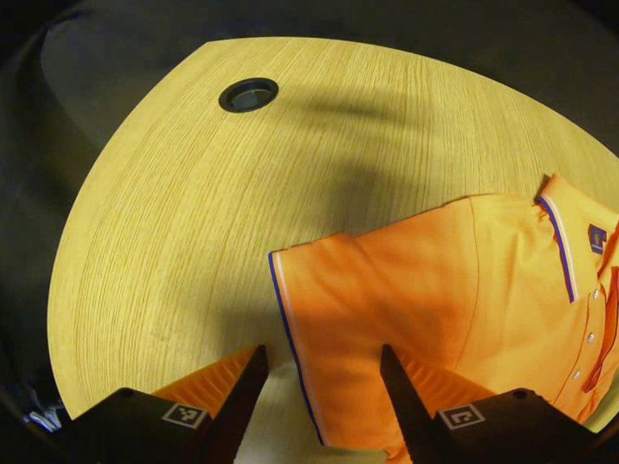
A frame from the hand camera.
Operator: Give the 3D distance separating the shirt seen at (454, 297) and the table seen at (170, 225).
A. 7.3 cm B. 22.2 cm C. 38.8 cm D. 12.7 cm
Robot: B.
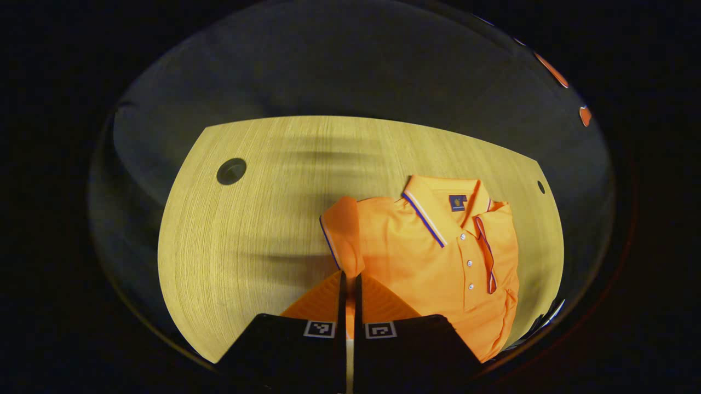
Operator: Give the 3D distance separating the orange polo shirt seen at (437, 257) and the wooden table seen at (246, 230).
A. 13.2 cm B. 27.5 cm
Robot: B.
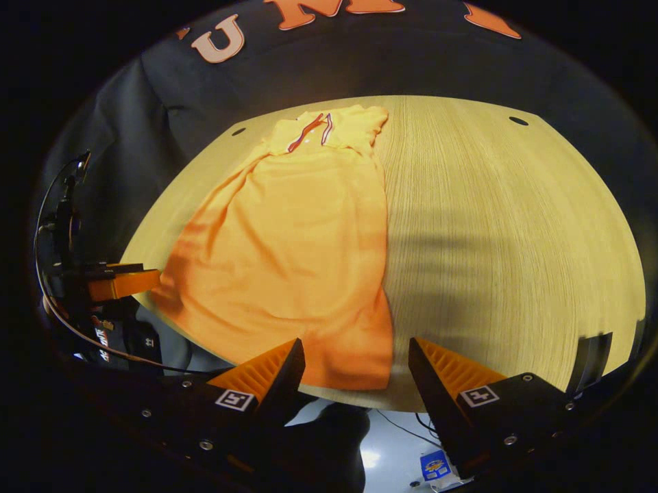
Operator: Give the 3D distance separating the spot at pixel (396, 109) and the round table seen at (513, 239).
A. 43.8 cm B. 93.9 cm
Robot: A.
